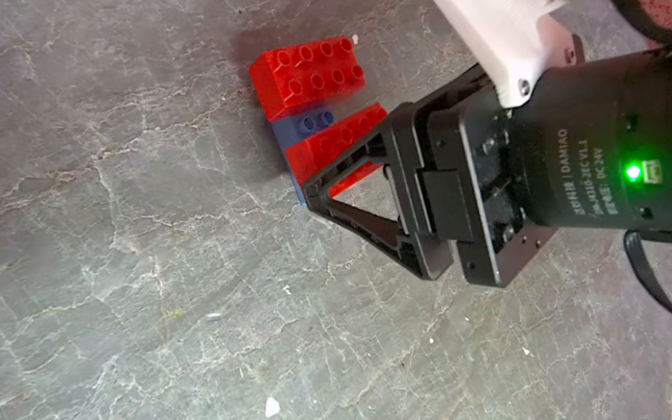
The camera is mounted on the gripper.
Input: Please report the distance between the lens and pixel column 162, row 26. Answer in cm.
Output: About 27.1 centimeters from the camera.
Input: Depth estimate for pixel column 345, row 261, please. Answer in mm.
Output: Depth: 317 millimeters.
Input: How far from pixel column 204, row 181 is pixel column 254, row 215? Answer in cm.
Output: About 3.5 centimeters, straight-line.
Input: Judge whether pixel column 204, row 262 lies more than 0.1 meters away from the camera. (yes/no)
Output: Yes.
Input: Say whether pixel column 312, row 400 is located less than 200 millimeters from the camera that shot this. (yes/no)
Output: No.
